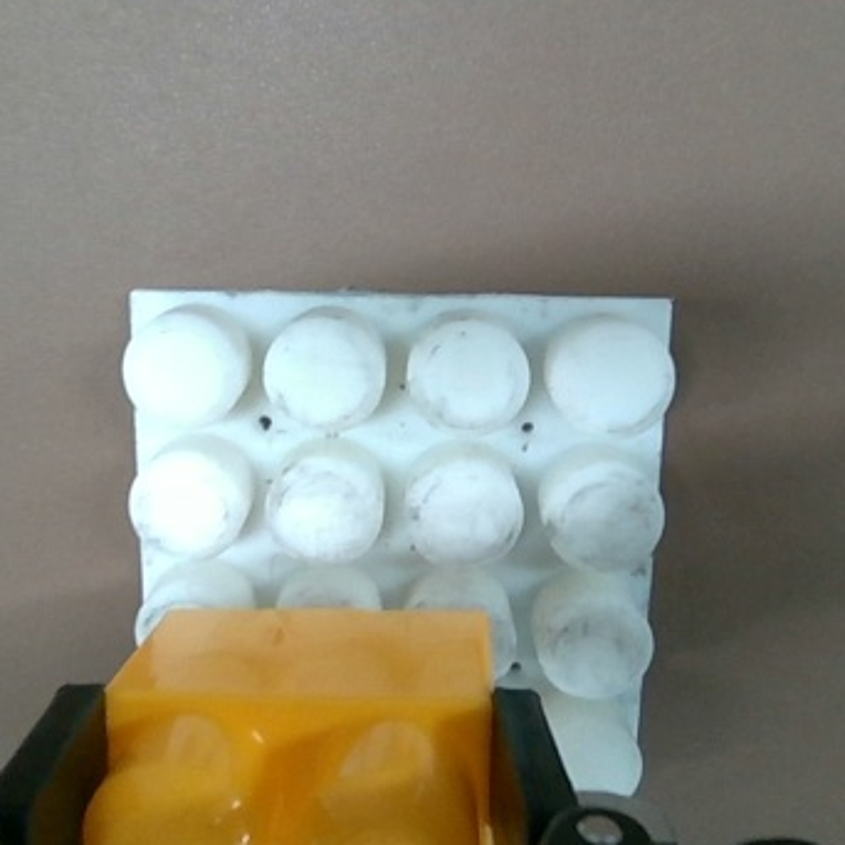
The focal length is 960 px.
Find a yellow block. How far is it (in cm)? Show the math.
Pixel: (310, 742)
Endpoints: (109, 767), (486, 778)
Size in pixels = √((486 - 109)² + (778 - 767)²) = 377 px
Actual size ≈ 5.5 cm
Distance = focal length · actual size / size in pixels = 960 · 5.5 / 377 = 14.0 cm
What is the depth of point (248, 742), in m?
0.14
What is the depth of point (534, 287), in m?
0.23
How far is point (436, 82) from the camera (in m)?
0.22
